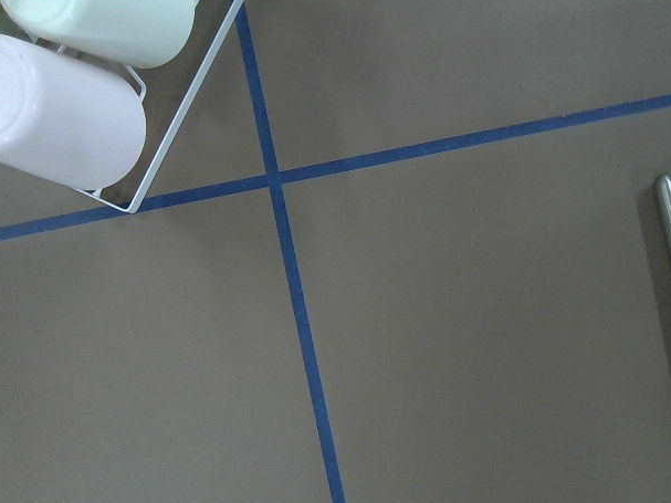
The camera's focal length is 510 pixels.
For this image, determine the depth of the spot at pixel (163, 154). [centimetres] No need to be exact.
40 cm.
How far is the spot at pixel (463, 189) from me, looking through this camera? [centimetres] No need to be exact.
40 cm.
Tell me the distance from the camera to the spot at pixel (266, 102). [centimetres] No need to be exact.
40 cm.
